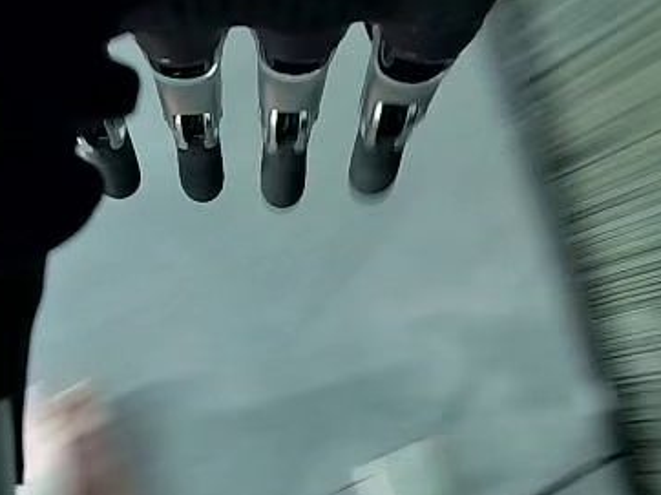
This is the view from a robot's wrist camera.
how far is it the spot at <342, 2> to the spot at <280, 442>
(Unit: mm) Return JSON.
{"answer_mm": 498}
What's the camera's distance to the spot at <172, 247>, in mm? Return JSON.
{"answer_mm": 526}
Compute the depth of the spot at <280, 442> in camera coordinates. (Unit: mm) Return JSON.
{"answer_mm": 533}
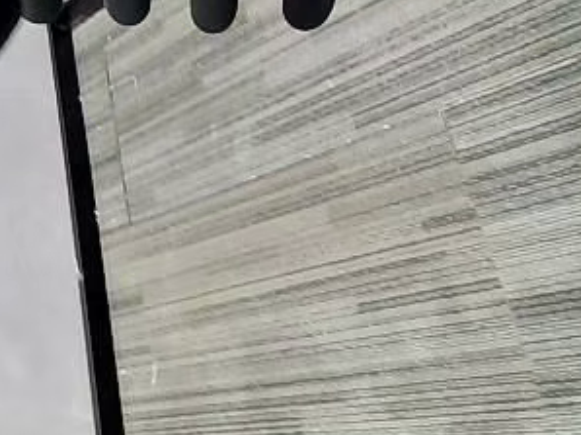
how far is it the spot at <156, 131> to the spot at <400, 16>
(Unit: mm) Return JSON.
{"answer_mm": 400}
What's the camera's distance to the spot at <240, 365>, in mm? Return JSON.
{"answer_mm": 855}
Compute the depth of the spot at <400, 16> in camera coordinates. (Unit: mm) Return JSON.
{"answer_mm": 768}
